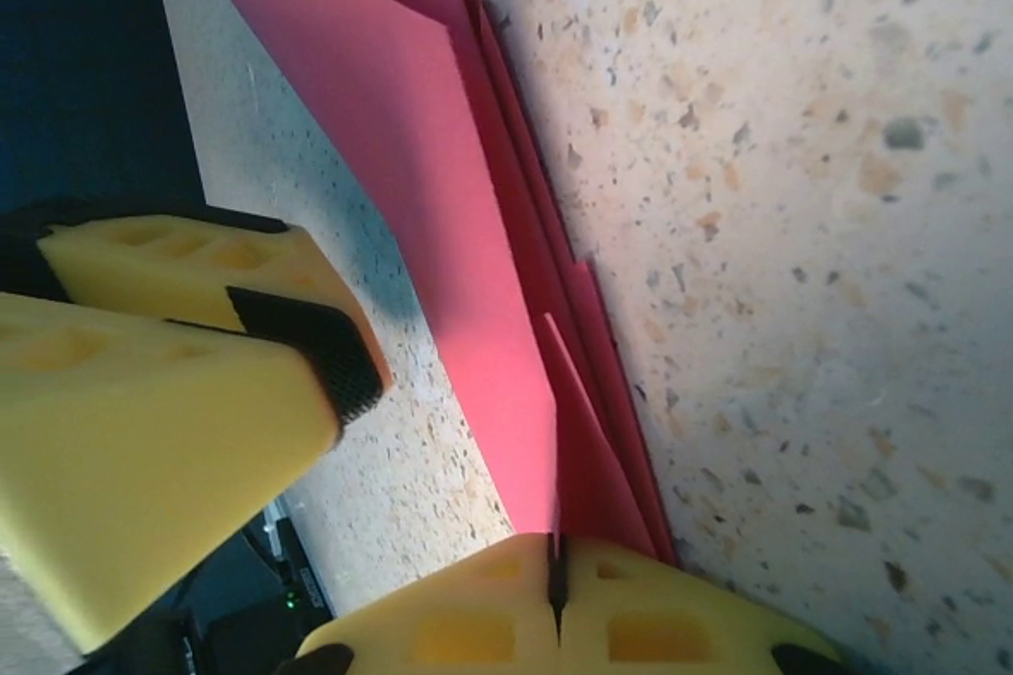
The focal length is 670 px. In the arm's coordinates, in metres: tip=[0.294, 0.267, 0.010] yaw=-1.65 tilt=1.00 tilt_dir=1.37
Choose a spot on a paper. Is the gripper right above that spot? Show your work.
Paper: at (368, 18)
Where the gripper would land: (606, 550)
Error right in the image ≈ -0.046 m
Error up in the image ≈ 0.074 m
Image right, in the arm's axes = (cos(yaw), sin(yaw)) = (cos(-1.65), sin(-1.65)) = (-0.079, -0.997)
Image up, in the arm's axes = (-sin(yaw), cos(yaw)) = (0.997, -0.079)
Move = error right × image right + error up × image up = -0.046 × (-0.079, -0.997) + 0.074 × (0.997, -0.079) = (0.077, 0.040) m
Target = tip + move = (0.294, 0.267) + (0.077, 0.040) = (0.371, 0.307) m
Length of the move = √(0.077² + 0.040²) = 0.087 m
Lined up (within 0.02 m)? 0.087 ≥ 0.02, so no
